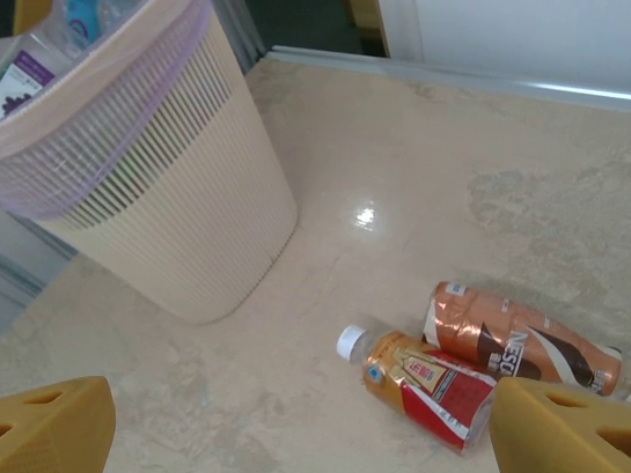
Query: I want to know how far the surface at (534, 327) is from the camera.
[A] 341 mm
[B] 165 mm
Result: A
Query: Depth of the red-labelled bottle at (428, 389) from the viewer?
[A] 173 mm
[B] 89 mm
[C] 335 mm
Result: C
Query: If I'm looking through this camera, how far away is the surface at (587, 68)?
[A] 588 mm
[B] 1107 mm
Result: A
